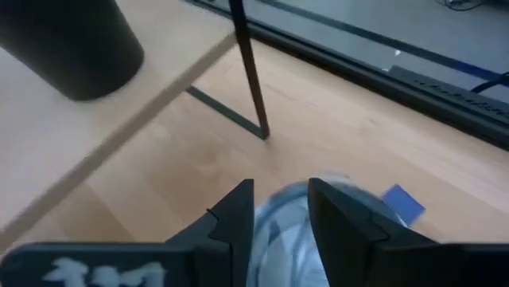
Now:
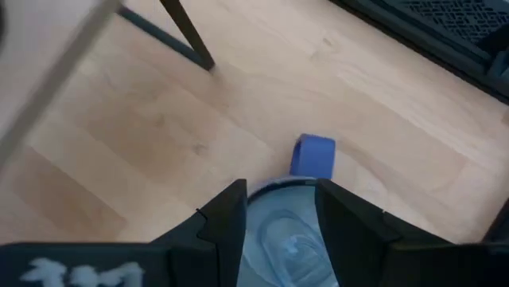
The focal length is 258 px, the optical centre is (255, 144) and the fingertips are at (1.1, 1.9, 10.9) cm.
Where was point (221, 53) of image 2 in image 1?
[275, 126]
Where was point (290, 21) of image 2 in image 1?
[337, 105]
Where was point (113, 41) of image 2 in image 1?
[184, 113]
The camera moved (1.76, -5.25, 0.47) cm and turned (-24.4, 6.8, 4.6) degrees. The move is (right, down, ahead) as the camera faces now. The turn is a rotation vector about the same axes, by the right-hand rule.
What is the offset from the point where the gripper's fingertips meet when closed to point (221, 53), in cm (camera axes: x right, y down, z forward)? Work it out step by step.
Match in image 1: (275, 126)
Lens distortion: small
Corrected for the turn = (275, 126) rotated by (24.4, -6.8, -4.6) degrees = (238, 4)
Parallax in y = 4 - 53 = -49 px
Pixels from centre = 4 - 144 = -140 px
Depth = (focal length * move down - pixels from centre * move ahead) / parallax = (258 * (-5.25) - (-140) * 0.47) / (-49) = (-1354.5 - (-65.8)) / (-49) = -1288.7 / (-49) = 26.3 cm
Right of the camera = (x - centre x) * depth / focal length = (221 - 255) * 26.3 / 258 = -3.5 cm
Down from the camera = (y - centre y) * depth / focal length = (53 - 144) * 26.3 / 258 = -9.3 cm
From the fingertips = (right, down, depth) - fingertips = (-3.5, -9.3, 26.3) - (1.1, 1.9, 10.9) = (-4.6, -11.2, 15.4) cm
Is that point where the fingertips would close? no
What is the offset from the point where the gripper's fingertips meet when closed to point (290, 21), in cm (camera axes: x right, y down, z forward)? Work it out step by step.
Match in image 1: (337, 105)
Lens distortion: small
Corrected for the turn = (337, 105) rotated by (24.4, -6.8, -4.6) degrees = (307, -27)
Parallax in y = -27 - 21 = -48 px
Pixels from centre = -27 - 144 = -171 px
Depth = (focal length * move down - pixels from centre * move ahead) / parallax = (258 * (-5.25) - (-171) * 0.47) / (-48) = (-1354.5 - (-80.37)) / (-48) = -1274.13 / (-48) = 26.5 cm
Right of the camera = (x - centre x) * depth / focal length = (290 - 255) * 26.5 / 258 = 3.6 cm
Down from the camera = (y - centre y) * depth / focal length = (21 - 144) * 26.5 / 258 = -12.6 cm
From the fingertips = (right, down, depth) - fingertips = (3.6, -12.6, 26.5) - (1.1, 1.9, 10.9) = (2.5, -14.5, 15.6) cm
Is that point where the fingertips would close? no
